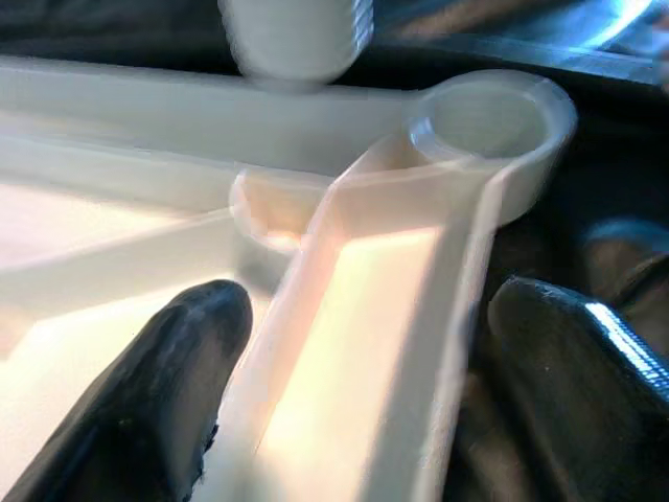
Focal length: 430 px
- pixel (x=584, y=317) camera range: 0.07 m
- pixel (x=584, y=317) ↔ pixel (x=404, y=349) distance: 0.06 m
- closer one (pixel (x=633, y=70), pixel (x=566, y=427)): Pixel (x=566, y=427)
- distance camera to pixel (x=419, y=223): 0.15 m
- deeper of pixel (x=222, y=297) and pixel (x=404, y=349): Pixel (x=404, y=349)
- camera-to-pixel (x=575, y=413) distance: 0.07 m
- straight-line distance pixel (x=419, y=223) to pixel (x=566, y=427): 0.09 m
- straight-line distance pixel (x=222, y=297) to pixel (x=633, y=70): 0.19 m
